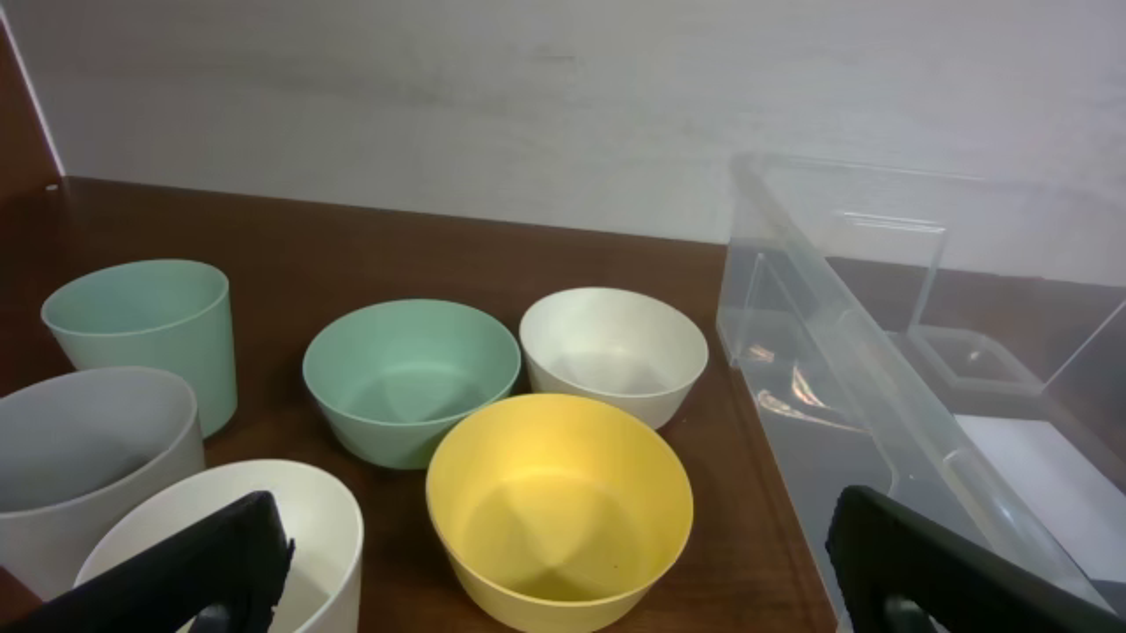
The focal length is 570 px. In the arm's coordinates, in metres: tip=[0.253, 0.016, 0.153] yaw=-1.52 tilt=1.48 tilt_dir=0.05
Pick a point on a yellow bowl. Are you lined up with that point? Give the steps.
Yellow bowl: at (556, 480)
Going straight down, the gripper lands: below the image
Gap right in the image: about 0.011 m
Gap up in the image: about 0.153 m
Image right, in the arm's axes = (cos(yaw), sin(yaw)) = (cos(-1.52), sin(-1.52)) = (0.051, -0.999)
Image up, in the arm's axes = (-sin(yaw), cos(yaw)) = (0.999, 0.051)
Move = gap right * image right + gap up * image up = 0.011 * (0.051, -0.999) + 0.153 * (0.999, 0.051) = (0.153, -0.003) m
Target = tip + move = (0.253, 0.016) + (0.153, -0.003) = (0.406, 0.013) m
Distance to move = sqrt(0.153^2 + (-0.003)^2) = 0.153 m
Lined up (within 0.02 m)? 0.153 >= 0.02, so no
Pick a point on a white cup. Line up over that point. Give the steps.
White cup: at (99, 428)
Going straight down, the gripper lands: below the image
Gap right in the image: about -0.187 m
Gap up in the image: about 0.114 m
Image right, in the arm's axes = (cos(yaw), sin(yaw)) = (cos(-1.52), sin(-1.52)) = (0.051, -0.999)
Image up, in the arm's axes = (-sin(yaw), cos(yaw)) = (0.999, 0.051)
Move = gap right * image right + gap up * image up = -0.187 * (0.051, -0.999) + 0.114 * (0.999, 0.051) = (0.104, 0.193) m
Target = tip + move = (0.253, 0.016) + (0.104, 0.193) = (0.357, 0.209) m
Distance to move = sqrt(0.104^2 + 0.193^2) = 0.219 m
Lined up already (within 0.02 m)? 0.219 >= 0.02, so no
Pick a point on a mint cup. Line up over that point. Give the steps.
Mint cup: at (138, 315)
Going straight down, the gripper lands: below the image
Gap right in the image: about -0.227 m
Gap up in the image: about 0.201 m
Image right, in the arm's axes = (cos(yaw), sin(yaw)) = (cos(-1.52), sin(-1.52)) = (0.051, -0.999)
Image up, in the arm's axes = (-sin(yaw), cos(yaw)) = (0.999, 0.051)
Move = gap right * image right + gap up * image up = -0.227 * (0.051, -0.999) + 0.201 * (0.999, 0.051) = (0.189, 0.237) m
Target = tip + move = (0.253, 0.016) + (0.189, 0.237) = (0.442, 0.253) m
Distance to move = sqrt(0.189^2 + 0.237^2) = 0.303 m
Lined up already (within 0.02 m)? 0.303 >= 0.02, so no
